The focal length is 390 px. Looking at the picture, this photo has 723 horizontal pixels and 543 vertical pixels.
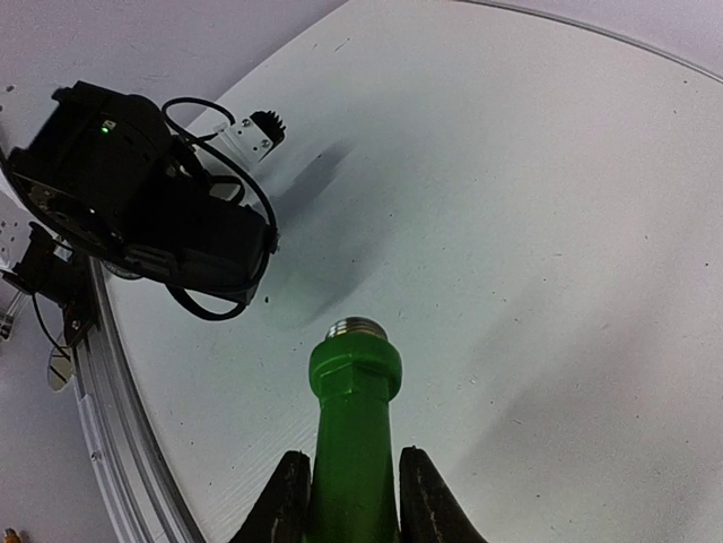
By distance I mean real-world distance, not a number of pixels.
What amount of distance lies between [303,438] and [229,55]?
645 mm

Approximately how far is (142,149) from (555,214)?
0.978ft

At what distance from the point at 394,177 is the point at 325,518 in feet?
1.11

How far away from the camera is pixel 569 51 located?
1.220 ft

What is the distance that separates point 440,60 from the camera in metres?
0.44

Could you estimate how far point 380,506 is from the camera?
0.07 metres

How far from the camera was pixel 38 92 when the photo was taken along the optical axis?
0.44m

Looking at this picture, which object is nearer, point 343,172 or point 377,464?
point 377,464

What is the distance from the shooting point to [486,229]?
0.31 meters

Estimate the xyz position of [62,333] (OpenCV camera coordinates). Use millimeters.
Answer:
(-430, 90, 462)

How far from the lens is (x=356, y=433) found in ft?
0.28

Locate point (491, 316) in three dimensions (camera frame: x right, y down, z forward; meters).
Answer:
(0.101, 0.032, 0.272)

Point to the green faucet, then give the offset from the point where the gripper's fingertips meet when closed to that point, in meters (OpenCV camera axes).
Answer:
(354, 419), offset (-0.002, -0.016, -0.005)

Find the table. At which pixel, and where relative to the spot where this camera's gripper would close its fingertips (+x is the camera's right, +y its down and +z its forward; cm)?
[542, 226], offset (15.0, -8.8, 19.3)

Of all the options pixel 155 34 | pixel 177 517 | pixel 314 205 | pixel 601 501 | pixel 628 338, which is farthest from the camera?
pixel 155 34

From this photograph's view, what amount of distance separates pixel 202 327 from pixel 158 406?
0.10 metres

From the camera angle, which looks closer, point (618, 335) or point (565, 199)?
point (618, 335)

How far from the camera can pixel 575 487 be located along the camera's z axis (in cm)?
19.3

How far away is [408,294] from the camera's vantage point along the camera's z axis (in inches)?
12.06
